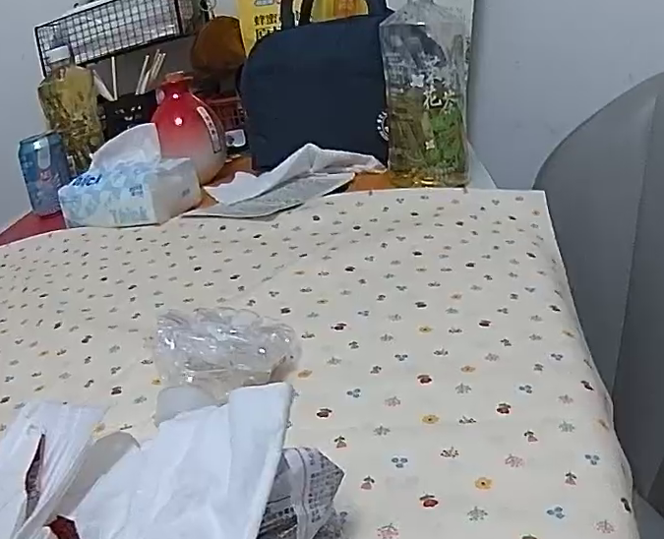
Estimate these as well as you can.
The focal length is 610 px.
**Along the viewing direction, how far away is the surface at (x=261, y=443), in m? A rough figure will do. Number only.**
0.18

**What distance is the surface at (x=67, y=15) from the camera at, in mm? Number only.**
871

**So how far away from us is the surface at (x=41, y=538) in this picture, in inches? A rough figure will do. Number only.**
7

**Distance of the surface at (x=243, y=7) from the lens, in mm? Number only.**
830

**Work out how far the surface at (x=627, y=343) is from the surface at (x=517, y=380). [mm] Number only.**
372

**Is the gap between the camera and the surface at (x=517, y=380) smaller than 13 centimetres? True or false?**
false

